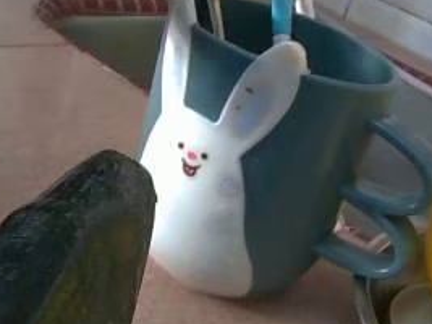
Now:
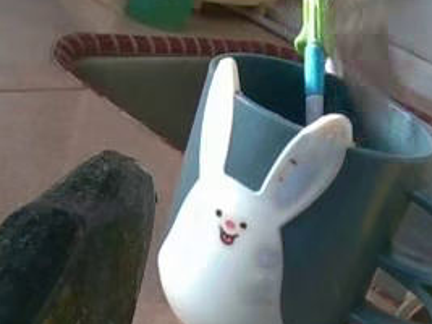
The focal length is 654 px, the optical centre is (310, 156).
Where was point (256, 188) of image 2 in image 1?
[214, 118]
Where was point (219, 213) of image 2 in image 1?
[181, 145]
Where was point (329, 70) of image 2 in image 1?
[298, 10]
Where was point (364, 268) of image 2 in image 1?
[329, 200]
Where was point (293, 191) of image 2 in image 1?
[251, 120]
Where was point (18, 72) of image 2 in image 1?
out of view
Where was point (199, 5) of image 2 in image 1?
out of view
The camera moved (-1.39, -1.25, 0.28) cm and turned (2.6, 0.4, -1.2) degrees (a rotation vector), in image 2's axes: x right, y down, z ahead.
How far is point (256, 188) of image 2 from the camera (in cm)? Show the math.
In image 1: (214, 118)
Lens distortion: small
With the camera's turn undone = (214, 118) rotated by (-2.6, -0.4, 1.2) degrees = (210, 146)
Parallax in x = 210 − 256 = -46 px
Pixels from centre = 210 − 310 = -100 px
Depth = (focal length × move right − pixels from centre × move ahead) / parallax = (654 × (-1.39) − (-100) × 0.28) / (-46) = (-909.06 − (-28)) / (-46) = -881.06 / (-46) = 19.2 cm
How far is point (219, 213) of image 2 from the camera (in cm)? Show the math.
In image 1: (181, 145)
Lens distortion: small
With the camera's turn undone = (181, 145) rotated by (-2.6, -0.4, 1.2) degrees = (176, 172)
Parallax in x = 176 − 219 = -43 px
Pixels from centre = 176 − 310 = -134 px
Depth = (focal length × move right − pixels from centre × move ahead) / parallax = (654 × (-1.39) − (-134) × 0.28) / (-43) = (-909.06 − (-37.52)) / (-43) = -871.54 / (-43) = 20.3 cm
